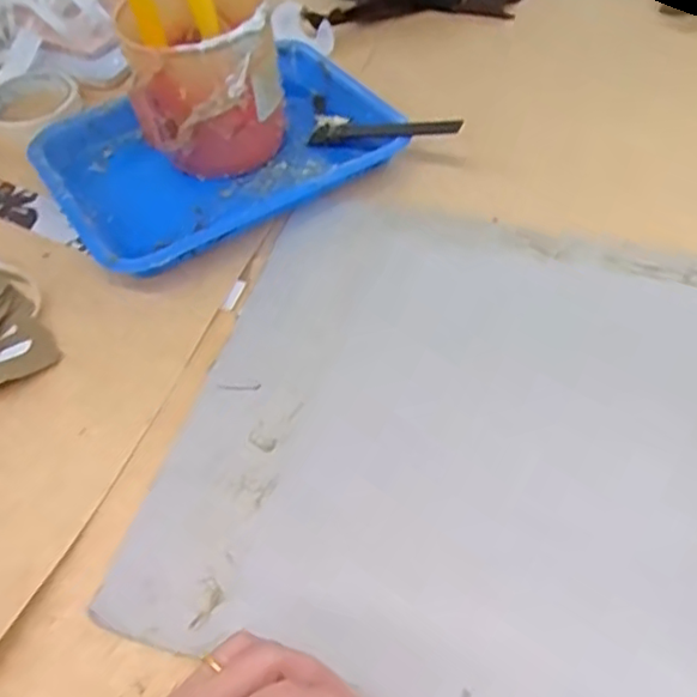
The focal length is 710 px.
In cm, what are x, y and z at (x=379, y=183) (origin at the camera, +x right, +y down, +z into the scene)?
(2.5, -13.6, 58.9)

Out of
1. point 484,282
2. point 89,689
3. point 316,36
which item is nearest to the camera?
point 89,689

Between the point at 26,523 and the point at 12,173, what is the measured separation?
1.399 feet

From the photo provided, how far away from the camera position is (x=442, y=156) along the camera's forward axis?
2.020 ft

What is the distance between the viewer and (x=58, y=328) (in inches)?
20.14

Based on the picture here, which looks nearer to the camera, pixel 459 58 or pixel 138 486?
pixel 138 486

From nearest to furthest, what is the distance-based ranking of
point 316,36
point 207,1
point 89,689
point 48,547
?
point 89,689
point 48,547
point 207,1
point 316,36

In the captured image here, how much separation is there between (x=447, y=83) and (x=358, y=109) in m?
0.117

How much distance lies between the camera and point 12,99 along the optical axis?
0.690 metres

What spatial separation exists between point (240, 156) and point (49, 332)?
8.09 inches

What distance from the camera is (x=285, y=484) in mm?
425

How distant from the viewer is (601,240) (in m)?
0.542

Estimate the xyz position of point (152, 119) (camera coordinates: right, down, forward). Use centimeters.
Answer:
(-15.0, -17.6, 54.7)

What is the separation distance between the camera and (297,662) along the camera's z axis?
320 millimetres

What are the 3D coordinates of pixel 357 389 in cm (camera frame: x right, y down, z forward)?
(0.6, 2.7, 46.9)

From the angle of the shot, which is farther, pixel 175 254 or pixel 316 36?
pixel 316 36

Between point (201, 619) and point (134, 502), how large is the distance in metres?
0.086

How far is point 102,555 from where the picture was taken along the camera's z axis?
40.7cm

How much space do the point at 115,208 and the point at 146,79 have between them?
0.440ft

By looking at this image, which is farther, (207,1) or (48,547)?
(207,1)

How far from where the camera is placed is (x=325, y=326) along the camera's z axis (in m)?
0.507

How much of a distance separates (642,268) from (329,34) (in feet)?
1.304

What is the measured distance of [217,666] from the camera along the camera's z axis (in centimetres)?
32.5
